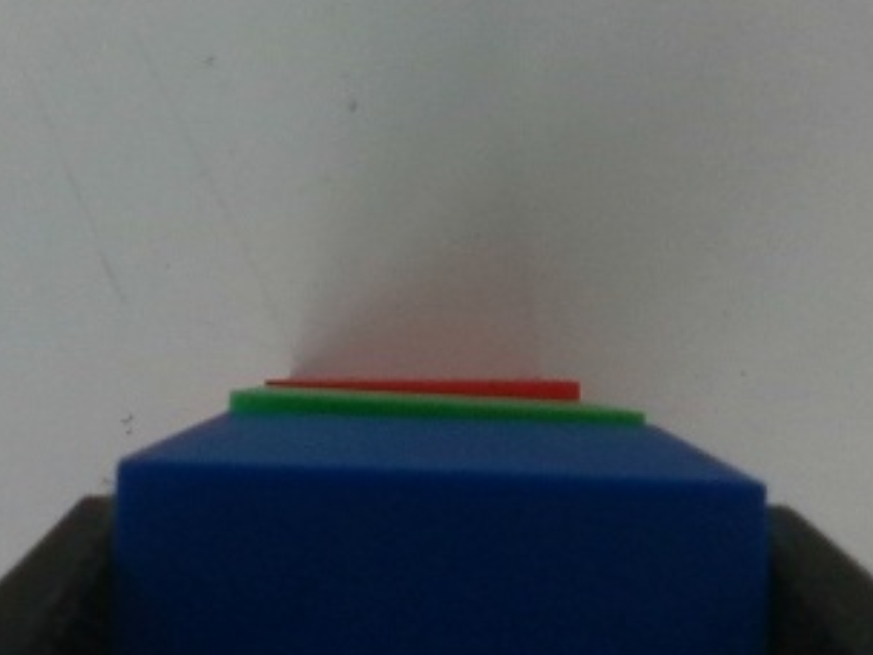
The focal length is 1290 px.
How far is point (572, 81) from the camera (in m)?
0.262
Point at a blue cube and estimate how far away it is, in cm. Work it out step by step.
Position in the image: (443, 598)
Edges: (116, 598), (765, 598)
Apparent span = 765 − 116 = 649 px
True span ≈ 5.3 cm
Depth = focal length × true span ÷ apparent span = 1290 × 5.3 ÷ 649 = 10.5 cm
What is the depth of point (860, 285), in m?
0.258
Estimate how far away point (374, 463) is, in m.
0.112
